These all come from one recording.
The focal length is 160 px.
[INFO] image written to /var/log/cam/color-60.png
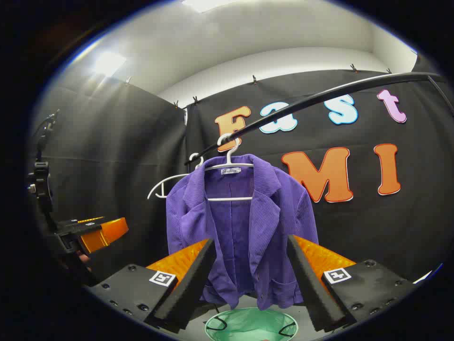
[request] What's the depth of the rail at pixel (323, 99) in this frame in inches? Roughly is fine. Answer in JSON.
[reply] {"value_in": 7}
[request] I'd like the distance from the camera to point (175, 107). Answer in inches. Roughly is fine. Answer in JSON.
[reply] {"value_in": 47}
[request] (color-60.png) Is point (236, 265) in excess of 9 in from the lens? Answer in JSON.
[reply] {"value": true}
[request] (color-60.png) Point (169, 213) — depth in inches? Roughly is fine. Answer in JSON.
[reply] {"value_in": 16}
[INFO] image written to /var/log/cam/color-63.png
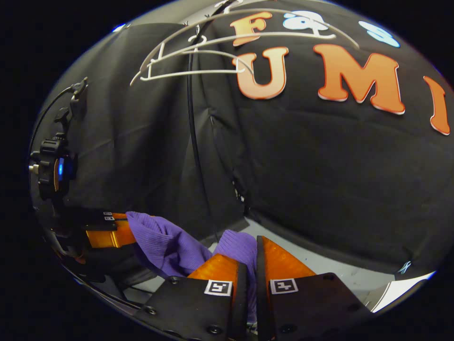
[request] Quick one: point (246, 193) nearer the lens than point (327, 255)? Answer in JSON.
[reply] {"value": false}
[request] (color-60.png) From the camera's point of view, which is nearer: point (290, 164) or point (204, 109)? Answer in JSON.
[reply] {"value": "point (290, 164)"}
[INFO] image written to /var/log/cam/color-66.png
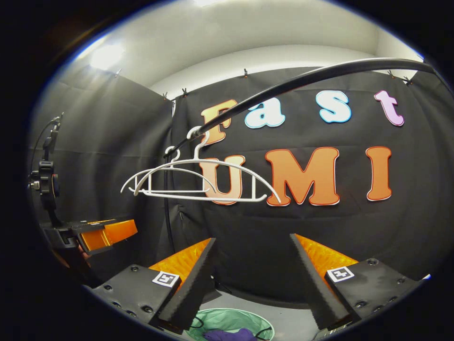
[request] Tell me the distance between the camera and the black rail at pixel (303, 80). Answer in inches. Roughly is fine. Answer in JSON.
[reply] {"value_in": 7}
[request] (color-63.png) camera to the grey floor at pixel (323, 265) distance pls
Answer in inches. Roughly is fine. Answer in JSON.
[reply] {"value_in": 27}
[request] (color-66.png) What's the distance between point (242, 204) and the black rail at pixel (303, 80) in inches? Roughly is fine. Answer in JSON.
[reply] {"value_in": 33}
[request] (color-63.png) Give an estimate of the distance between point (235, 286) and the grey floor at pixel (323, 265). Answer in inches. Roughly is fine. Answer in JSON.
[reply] {"value_in": 43}
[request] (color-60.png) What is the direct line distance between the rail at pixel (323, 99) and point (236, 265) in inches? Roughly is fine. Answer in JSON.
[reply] {"value_in": 22}
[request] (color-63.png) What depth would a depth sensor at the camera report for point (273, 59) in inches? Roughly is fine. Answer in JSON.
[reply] {"value_in": 20}
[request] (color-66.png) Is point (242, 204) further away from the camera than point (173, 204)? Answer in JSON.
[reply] {"value": false}
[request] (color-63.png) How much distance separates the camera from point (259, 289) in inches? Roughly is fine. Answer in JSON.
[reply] {"value_in": 2}
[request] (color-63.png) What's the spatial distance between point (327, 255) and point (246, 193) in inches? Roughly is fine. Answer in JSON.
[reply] {"value_in": 33}
